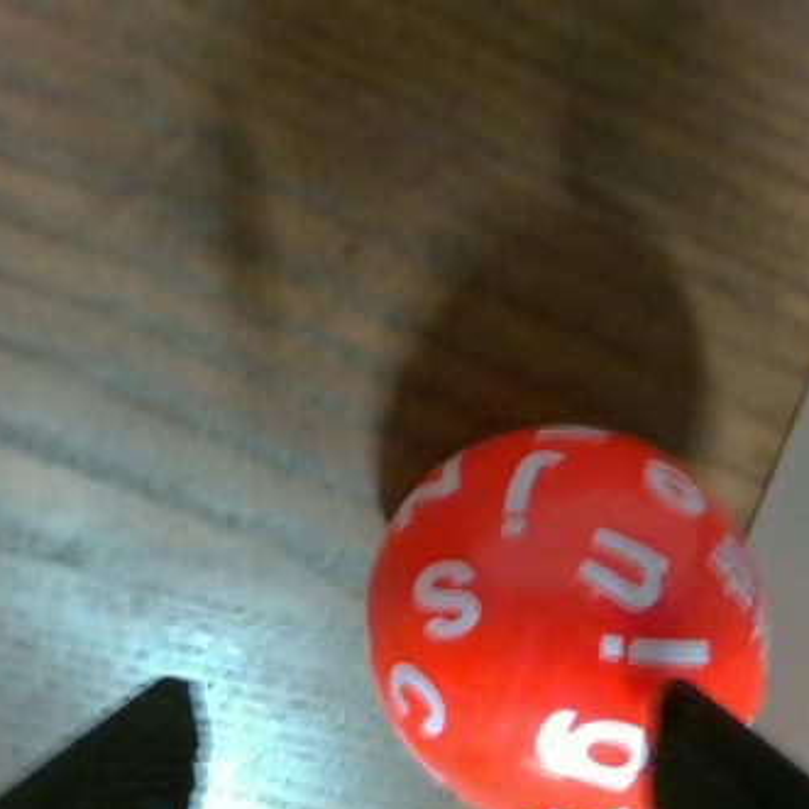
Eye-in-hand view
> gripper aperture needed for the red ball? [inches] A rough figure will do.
2 inches
